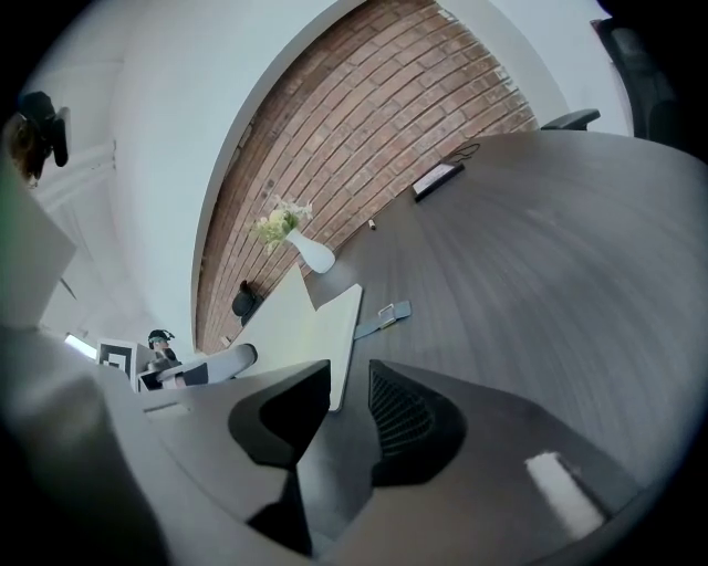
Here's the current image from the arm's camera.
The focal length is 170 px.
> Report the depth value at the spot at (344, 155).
562 millimetres
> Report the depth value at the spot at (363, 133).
501 millimetres
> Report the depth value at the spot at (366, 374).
162 millimetres
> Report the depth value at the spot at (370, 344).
193 millimetres
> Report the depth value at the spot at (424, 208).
347 millimetres
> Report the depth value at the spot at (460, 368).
99 millimetres
